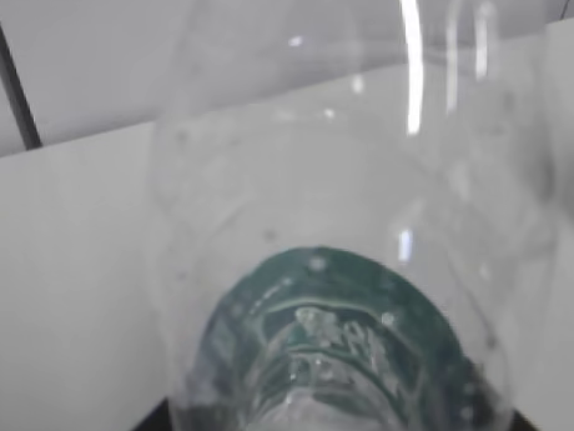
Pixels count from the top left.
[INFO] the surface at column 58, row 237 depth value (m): 0.300
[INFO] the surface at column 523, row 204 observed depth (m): 0.319
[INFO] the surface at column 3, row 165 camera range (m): 0.333
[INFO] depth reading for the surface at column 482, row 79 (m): 0.404
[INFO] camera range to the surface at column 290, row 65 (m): 0.380
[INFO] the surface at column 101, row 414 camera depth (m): 0.239
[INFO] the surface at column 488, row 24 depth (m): 0.435
